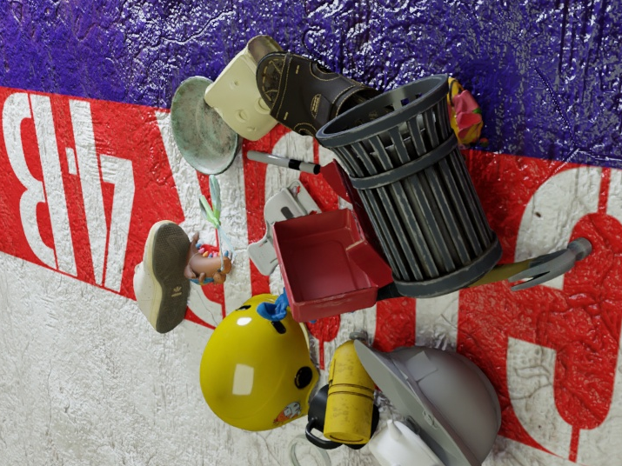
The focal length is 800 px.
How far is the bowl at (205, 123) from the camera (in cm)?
128.8
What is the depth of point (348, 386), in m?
1.172
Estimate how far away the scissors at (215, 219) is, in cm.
132.5
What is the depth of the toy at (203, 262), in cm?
140.6
